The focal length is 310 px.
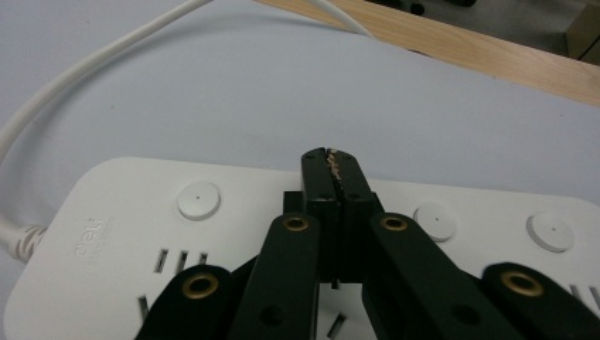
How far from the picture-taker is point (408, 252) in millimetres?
62

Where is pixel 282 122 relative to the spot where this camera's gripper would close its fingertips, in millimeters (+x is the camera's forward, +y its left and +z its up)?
(67, 19, 34)

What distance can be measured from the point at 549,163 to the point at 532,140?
1.7 centimetres

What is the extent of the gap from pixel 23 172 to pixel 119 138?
0.045 m

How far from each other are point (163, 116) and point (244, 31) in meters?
0.097

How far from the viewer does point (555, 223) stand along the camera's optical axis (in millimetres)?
110

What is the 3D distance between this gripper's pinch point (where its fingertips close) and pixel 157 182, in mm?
61

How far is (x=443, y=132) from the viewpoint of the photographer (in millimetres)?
182

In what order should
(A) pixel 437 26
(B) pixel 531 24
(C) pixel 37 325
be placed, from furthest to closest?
(B) pixel 531 24 → (A) pixel 437 26 → (C) pixel 37 325

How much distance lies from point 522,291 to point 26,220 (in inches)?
7.11

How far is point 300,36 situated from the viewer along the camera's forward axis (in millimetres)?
230

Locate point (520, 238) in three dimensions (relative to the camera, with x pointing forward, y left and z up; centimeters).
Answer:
(10.8, -7.8, -2.4)

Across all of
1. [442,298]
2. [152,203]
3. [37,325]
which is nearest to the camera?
[442,298]

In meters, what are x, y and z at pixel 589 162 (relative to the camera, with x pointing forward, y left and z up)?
(0.174, -0.165, 0.004)

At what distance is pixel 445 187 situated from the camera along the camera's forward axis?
0.390ft

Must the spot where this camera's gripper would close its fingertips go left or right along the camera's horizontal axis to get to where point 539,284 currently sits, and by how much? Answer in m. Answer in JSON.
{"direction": "right", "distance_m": 0.036}

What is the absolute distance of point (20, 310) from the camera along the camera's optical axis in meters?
0.088

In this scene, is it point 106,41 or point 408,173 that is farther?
point 106,41

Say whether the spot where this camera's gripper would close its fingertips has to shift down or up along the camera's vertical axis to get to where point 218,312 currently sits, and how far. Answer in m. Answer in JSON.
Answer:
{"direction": "down", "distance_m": 0.018}

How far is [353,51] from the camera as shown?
0.222m

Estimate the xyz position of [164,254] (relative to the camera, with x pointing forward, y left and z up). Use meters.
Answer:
(0.101, 0.044, -0.028)

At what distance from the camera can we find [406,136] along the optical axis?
0.179 meters

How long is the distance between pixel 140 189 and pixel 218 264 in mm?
42

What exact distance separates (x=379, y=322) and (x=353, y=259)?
1.6 cm

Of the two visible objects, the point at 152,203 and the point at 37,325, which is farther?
the point at 152,203

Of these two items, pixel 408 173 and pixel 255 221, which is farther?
pixel 408 173

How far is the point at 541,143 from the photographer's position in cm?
18.1
